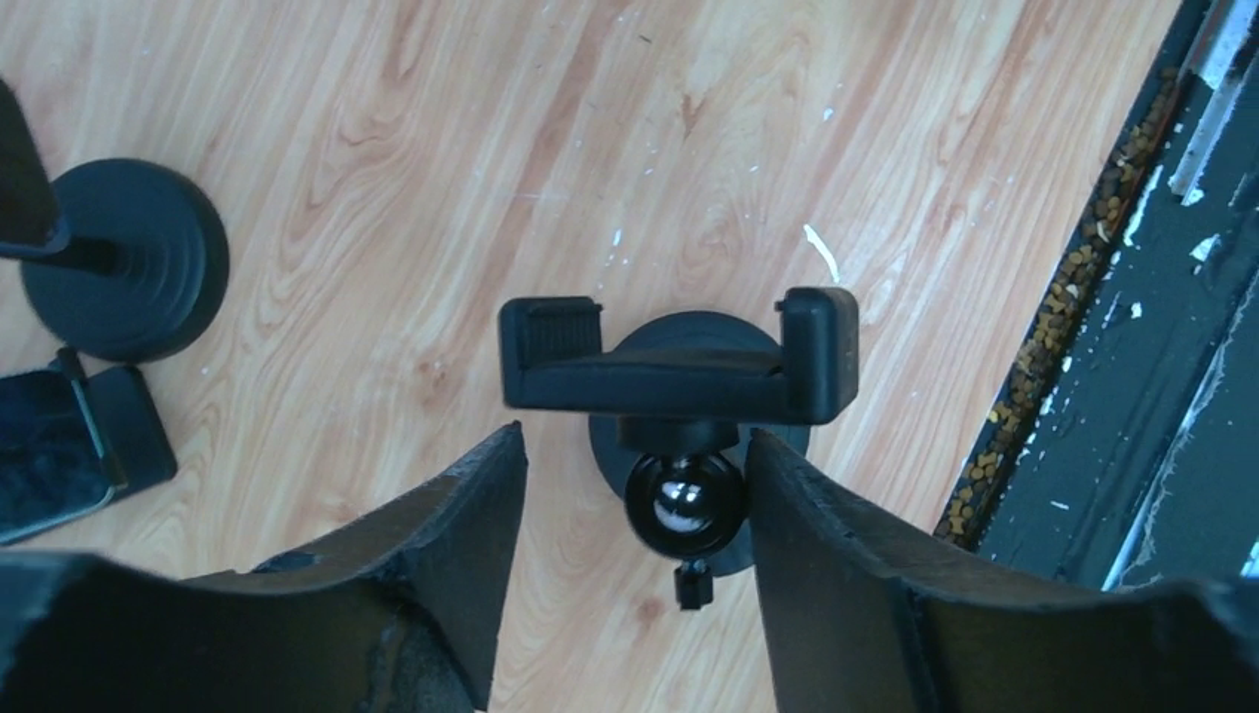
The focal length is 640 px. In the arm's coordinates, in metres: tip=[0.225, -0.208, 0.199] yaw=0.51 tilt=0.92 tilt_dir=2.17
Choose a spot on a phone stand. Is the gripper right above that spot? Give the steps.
Phone stand: pixel (679, 357)
Spot straight below the gripper: (634, 437)
Offset right in the image ≈ 0.010 m
Offset up in the image ≈ 0.018 m
Image right, in the arm's axes = (cos(yaw), sin(yaw)) = (cos(0.51), sin(0.51)) = (0.873, 0.488)
Image up, in the arm's axes = (-sin(yaw), cos(yaw)) = (-0.488, 0.873)
Move = offset right * image right + offset up * image up = 0.010 * (0.873, 0.488) + 0.018 * (-0.488, 0.873) = (0.000, 0.021) m
Goal = tip + move = (0.225, -0.208) + (0.000, 0.021) = (0.225, -0.187) m
Length of the move = sqrt(0.000^2 + 0.021^2) = 0.021 m
Lined up (within 0.02 m)? 0.021 >= 0.02, so no
